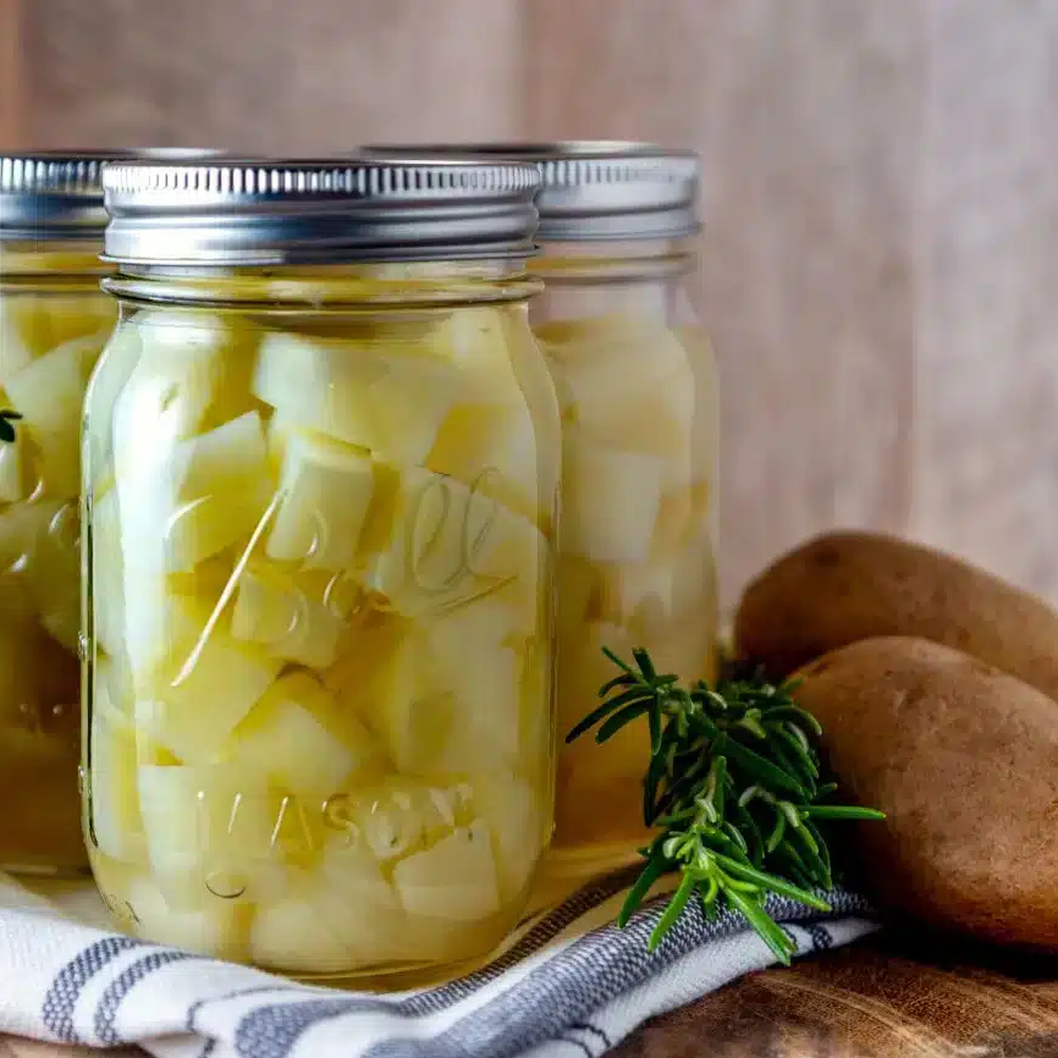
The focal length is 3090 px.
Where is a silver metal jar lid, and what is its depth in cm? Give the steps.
Location: (317, 210)
Edge pixels: (110, 213), (536, 210)
Size in the image = √((536 - 110)² + (213 - 210)²) = 426 px
True size ≈ 6.8 cm
Depth = focal length × true size / size in the image = 3090 × 6.8 / 426 = 49.3 cm
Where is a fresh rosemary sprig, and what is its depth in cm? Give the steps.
Location: (727, 794)
Edge pixels: (639, 648), (792, 954)
Size in the image = √((792 - 639)² + (954 - 648)²) = 342 px
True size ≈ 6.0 cm
Depth = focal length × true size / size in the image = 3090 × 6.0 / 342 = 54.2 cm
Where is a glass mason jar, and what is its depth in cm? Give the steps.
Location: (321, 562)
Edge pixels: (315, 975), (321, 161)
Size in the image = √((321 - 315)² + (975 - 161)²) = 814 px
True size ≈ 13.3 cm
Depth = focal length × true size / size in the image = 3090 × 13.3 / 814 = 50.5 cm
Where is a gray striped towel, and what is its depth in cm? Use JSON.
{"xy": [258, 1015], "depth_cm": 47.9}
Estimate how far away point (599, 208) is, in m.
0.558
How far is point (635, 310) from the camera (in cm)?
57.1
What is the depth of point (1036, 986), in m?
0.526
